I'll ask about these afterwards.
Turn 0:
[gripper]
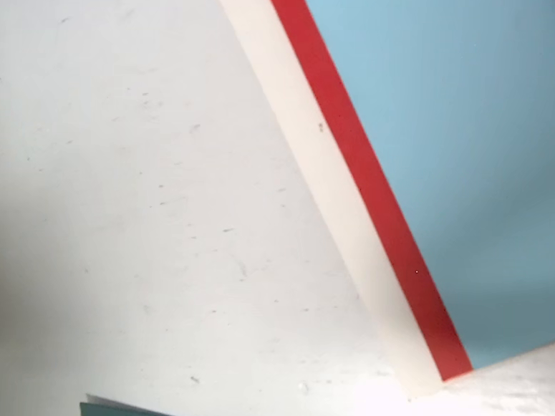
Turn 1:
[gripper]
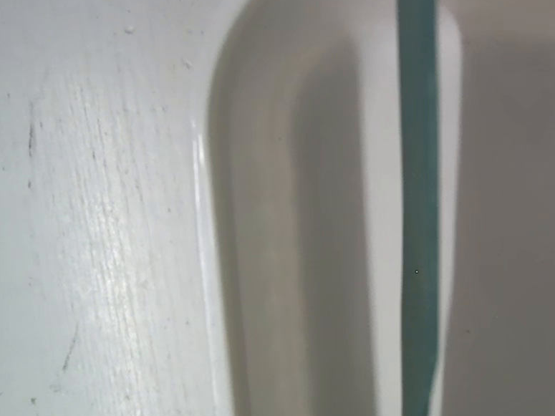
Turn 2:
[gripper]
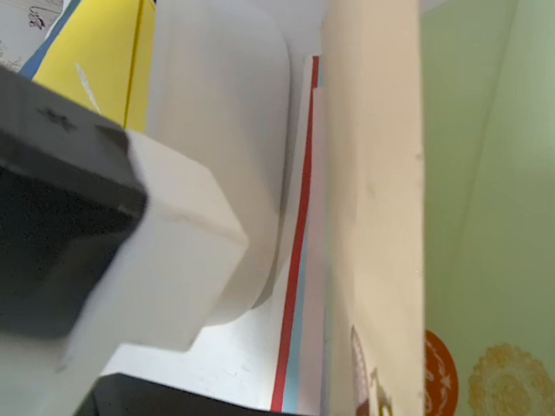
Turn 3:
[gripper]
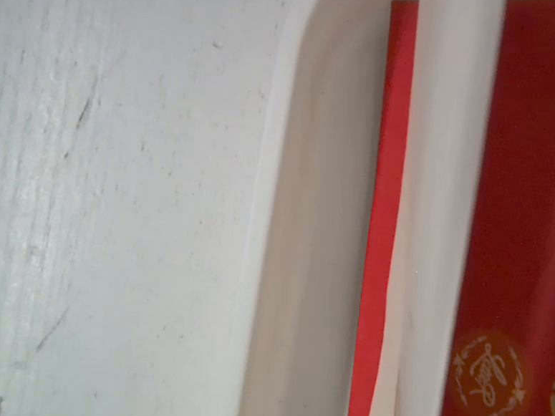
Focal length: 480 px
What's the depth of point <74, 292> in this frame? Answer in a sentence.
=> Measured from the camera, point <74, 292> is 195 millimeters away.
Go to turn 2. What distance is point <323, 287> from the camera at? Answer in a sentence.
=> Point <323, 287> appears at a camera distance of 195 millimeters.
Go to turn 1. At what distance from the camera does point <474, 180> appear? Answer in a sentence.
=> Along the camera's viewing axis, point <474, 180> is 173 millimeters out.
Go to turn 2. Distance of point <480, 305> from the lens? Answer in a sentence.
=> Looking through the camera, point <480, 305> is about 132 millimeters away.
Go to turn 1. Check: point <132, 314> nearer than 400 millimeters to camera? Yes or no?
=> yes
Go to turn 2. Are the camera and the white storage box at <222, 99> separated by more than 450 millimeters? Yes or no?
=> no
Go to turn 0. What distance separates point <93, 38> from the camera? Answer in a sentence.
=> The estimated depth of point <93, 38> from the camera is 182 millimeters.
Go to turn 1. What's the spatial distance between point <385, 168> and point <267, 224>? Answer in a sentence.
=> The 3D distance between point <385, 168> and point <267, 224> comes to 49 millimeters.
